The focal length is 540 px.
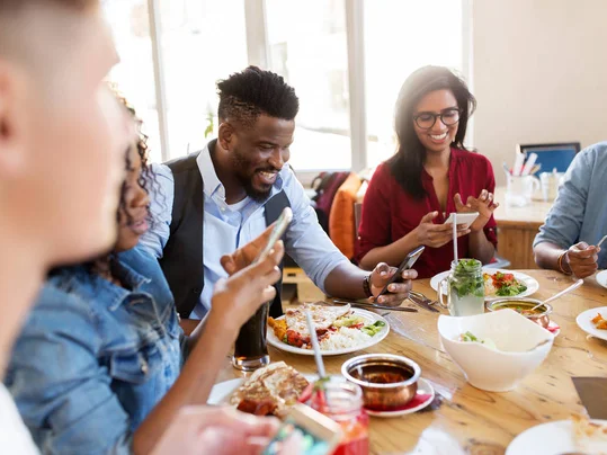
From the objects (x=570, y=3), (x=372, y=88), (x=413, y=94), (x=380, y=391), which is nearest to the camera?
(x=380, y=391)

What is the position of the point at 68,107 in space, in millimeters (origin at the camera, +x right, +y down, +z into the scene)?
(-204, -104, 470)

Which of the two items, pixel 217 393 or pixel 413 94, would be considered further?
pixel 413 94

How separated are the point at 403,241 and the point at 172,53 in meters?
3.42

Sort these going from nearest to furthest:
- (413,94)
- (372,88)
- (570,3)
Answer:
(413,94), (570,3), (372,88)

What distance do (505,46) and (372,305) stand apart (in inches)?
106

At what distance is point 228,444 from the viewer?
0.75m

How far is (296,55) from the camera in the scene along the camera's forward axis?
4.38 m

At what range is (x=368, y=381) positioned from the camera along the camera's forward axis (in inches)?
42.8

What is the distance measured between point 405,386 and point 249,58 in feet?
12.7

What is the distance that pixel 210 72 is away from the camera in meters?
4.67

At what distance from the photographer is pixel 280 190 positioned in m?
1.97

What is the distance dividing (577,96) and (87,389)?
3.57 m

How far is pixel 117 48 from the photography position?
586 millimetres

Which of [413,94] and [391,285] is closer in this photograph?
[391,285]

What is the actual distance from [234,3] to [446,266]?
313 centimetres

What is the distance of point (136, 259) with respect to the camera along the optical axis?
43.9 inches

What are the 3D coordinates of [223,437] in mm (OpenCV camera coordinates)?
(-110, 290, 746)

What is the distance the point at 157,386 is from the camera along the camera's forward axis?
1.01 meters

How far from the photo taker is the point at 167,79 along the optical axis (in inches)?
189

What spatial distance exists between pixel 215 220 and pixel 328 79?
2802mm

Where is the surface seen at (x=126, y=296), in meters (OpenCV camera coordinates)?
(-0.31, 0.12, 0.96)

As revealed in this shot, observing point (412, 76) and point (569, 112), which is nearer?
point (412, 76)
